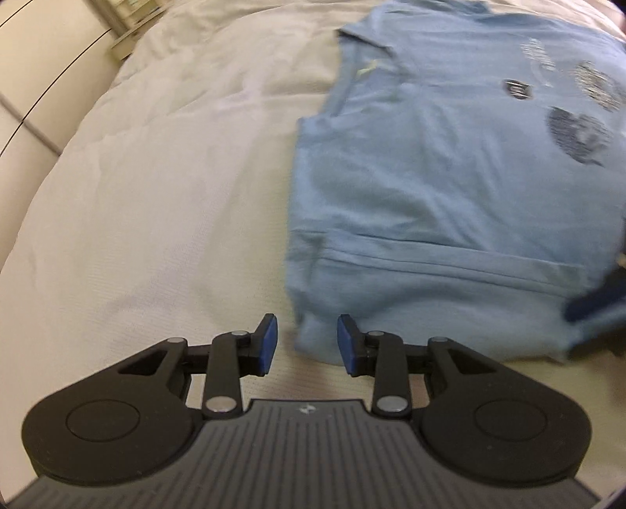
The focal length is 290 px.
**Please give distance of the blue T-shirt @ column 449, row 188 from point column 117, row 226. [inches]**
12.4 in

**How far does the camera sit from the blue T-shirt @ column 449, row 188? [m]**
0.174 m

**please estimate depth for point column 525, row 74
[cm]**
19.8 cm

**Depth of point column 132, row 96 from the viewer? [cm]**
45.8 cm

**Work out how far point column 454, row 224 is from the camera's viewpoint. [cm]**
16.2 cm

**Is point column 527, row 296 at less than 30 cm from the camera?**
yes

